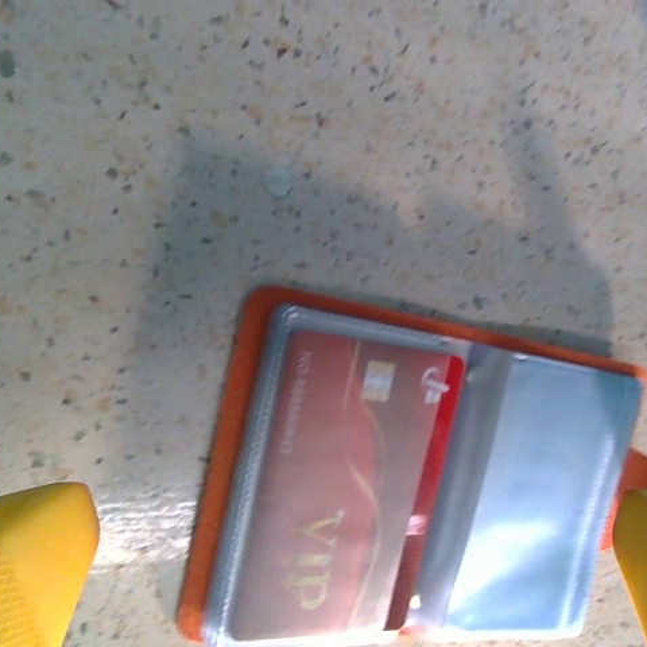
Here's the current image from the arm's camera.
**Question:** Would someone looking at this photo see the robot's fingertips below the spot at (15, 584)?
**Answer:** no

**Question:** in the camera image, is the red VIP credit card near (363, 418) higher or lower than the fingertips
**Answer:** higher

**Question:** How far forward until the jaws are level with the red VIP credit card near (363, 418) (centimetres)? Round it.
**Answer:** 5

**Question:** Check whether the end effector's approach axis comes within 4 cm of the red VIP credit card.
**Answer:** yes

